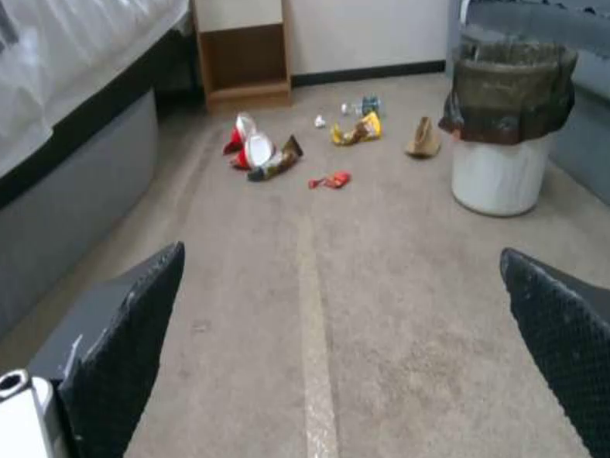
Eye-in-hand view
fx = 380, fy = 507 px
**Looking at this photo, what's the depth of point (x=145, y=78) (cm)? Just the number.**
121.6

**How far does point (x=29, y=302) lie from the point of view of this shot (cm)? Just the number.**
73.5

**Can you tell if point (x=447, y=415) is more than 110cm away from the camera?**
no

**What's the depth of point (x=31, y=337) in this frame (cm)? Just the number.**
67.9

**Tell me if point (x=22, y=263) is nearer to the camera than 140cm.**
yes

